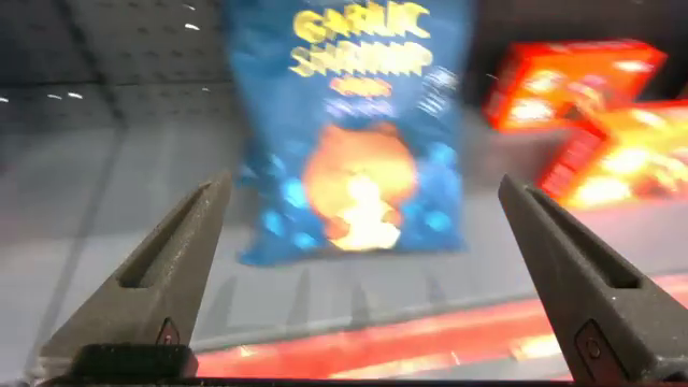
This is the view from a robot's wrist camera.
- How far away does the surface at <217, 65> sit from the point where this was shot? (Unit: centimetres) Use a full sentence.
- The camera sees the surface at <217, 65> at a depth of 44.5 cm.
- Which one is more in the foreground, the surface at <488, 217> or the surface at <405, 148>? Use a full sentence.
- Of the surface at <488, 217> and the surface at <405, 148>, the one in front from the camera's view is the surface at <405, 148>.
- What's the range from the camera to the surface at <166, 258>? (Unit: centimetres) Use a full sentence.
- In camera coordinates, the surface at <166, 258> has a depth of 8.3 cm.
